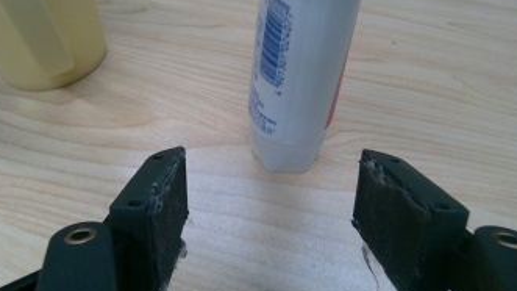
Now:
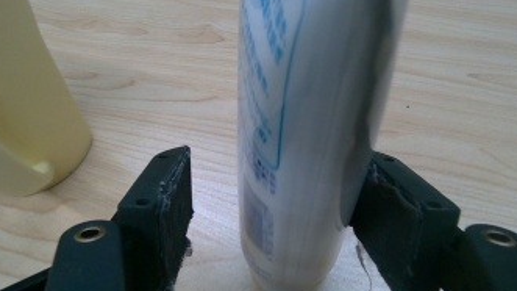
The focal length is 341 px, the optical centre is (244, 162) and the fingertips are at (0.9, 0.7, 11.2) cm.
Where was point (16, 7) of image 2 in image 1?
out of view
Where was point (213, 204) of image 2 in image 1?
[219, 104]
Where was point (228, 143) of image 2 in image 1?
[234, 60]
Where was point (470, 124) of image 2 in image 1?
[447, 58]
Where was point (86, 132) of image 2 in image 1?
[103, 43]
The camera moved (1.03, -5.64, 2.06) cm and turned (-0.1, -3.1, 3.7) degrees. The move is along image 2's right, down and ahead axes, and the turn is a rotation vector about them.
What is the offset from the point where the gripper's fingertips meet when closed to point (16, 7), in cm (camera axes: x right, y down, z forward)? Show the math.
Match in image 1: out of view, so can't triangulate
Depth by eye ~ 14.1 cm
Right of the camera ~ -9.6 cm
Down from the camera ~ -6.5 cm
Offset = (right, down, depth) - fingertips = (-9.6, -6.5, 14.1) - (0.9, 0.7, 11.2) = (-10.5, -7.2, 2.9) cm
Between the fingers? no
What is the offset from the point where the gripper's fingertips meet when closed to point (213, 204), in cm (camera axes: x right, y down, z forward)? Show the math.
Match in image 1: (219, 104)
Lens distortion: small
Without the rotation = (219, 104) rotated by (0.1, 3.1, -3.7) degrees = (234, 105)
Shift in y = 105 - 204 = -99 px
Pixels from centre = 105 - 162 = -57 px
Depth = (focal length * move down - pixels from centre * move ahead) / shift = (341 * (-5.64) - (-57) * 2.06) / (-99) = (-1923.24 - (-117.42)) / (-99) = -1805.82 / (-99) = 18.2 cm
Right of the camera = (x - centre x) * depth / focal length = (213 - 244) * 18.2 / 341 = -1.7 cm
Down from the camera = (y - centre y) * depth / focal length = (204 - 162) * 18.2 / 341 = 2.2 cm
Offset = (right, down, depth) - fingertips = (-1.7, 2.2, 18.2) - (0.9, 0.7, 11.2) = (-2.6, 1.5, 7.0) cm
Between the fingers? no
